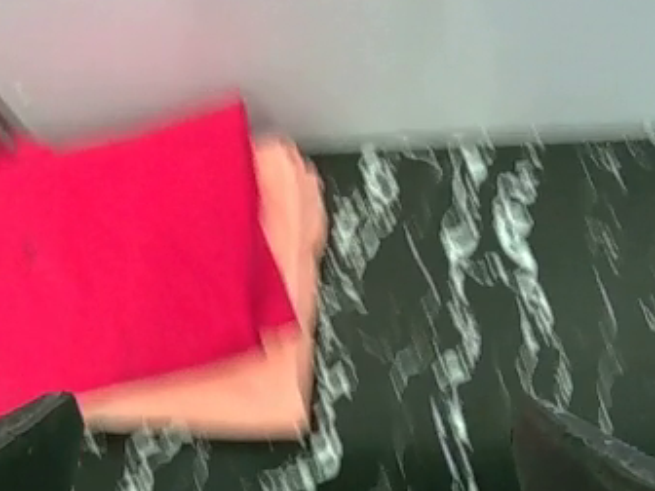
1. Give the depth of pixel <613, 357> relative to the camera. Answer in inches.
Depth: 20.2 inches.
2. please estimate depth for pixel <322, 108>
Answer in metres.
0.601 metres or so.
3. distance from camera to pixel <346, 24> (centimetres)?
That's 52.5 centimetres.
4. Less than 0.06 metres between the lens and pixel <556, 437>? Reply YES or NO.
NO
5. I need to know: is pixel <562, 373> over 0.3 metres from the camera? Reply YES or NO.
YES
